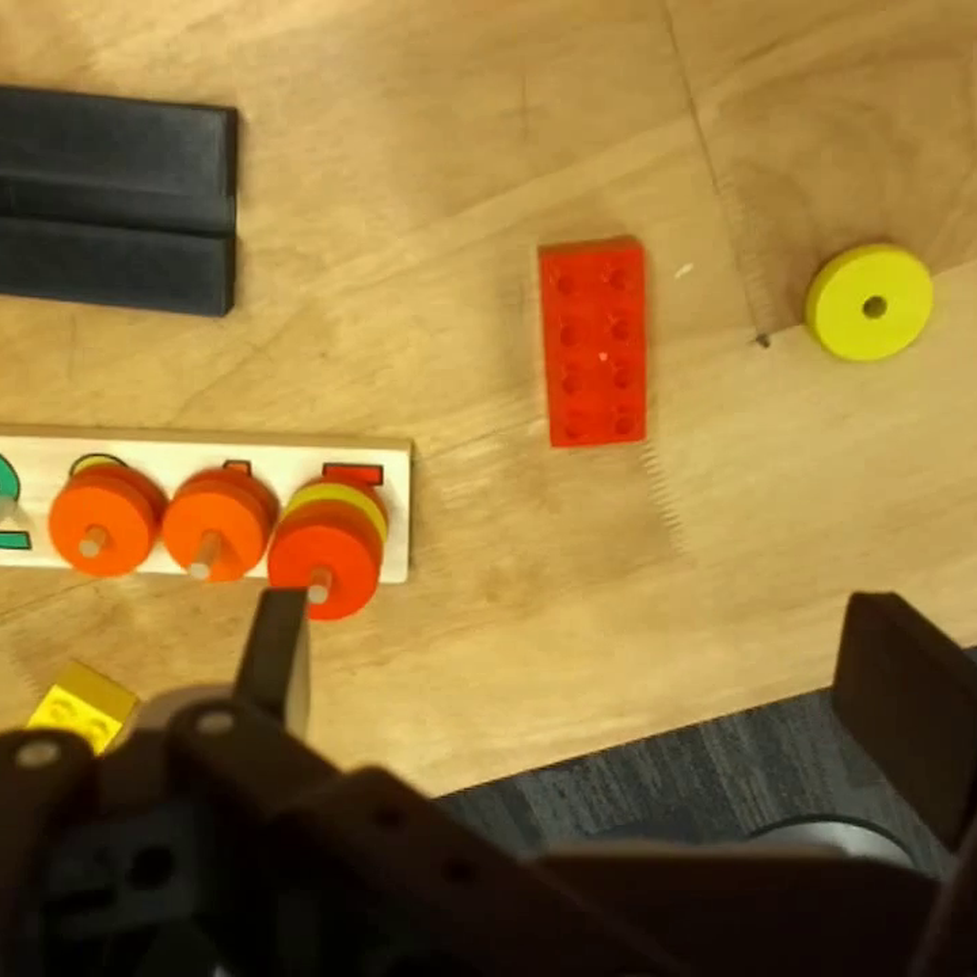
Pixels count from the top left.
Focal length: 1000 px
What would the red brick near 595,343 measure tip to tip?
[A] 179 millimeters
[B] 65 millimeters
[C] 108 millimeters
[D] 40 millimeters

B

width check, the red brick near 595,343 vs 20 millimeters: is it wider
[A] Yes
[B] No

A

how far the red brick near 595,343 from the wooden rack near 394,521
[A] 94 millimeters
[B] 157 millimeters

A

